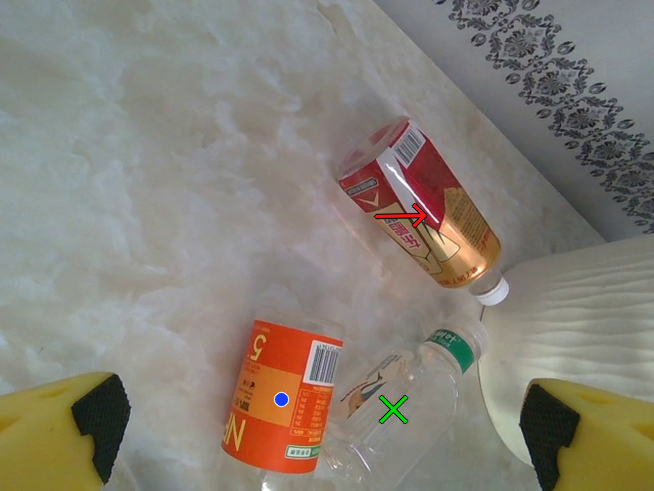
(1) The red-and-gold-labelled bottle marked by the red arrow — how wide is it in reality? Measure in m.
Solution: Roughly 0.066 meters
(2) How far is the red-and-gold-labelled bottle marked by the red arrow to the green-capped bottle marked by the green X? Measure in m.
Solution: Roughly 0.141 meters
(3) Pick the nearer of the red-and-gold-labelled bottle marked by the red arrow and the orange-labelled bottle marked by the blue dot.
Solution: The orange-labelled bottle
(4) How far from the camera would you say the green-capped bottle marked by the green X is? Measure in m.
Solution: Roughly 0.272 meters
